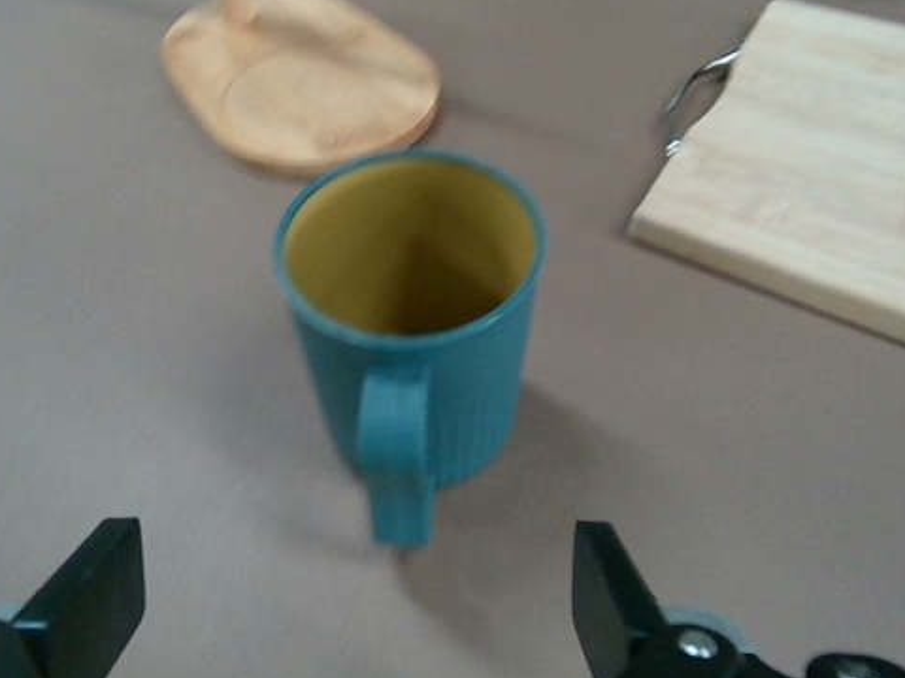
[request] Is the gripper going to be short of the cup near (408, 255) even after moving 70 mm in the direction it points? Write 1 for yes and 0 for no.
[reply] 1
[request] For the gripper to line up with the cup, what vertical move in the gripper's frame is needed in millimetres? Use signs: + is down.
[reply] -64
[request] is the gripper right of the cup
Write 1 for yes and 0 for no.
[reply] 0
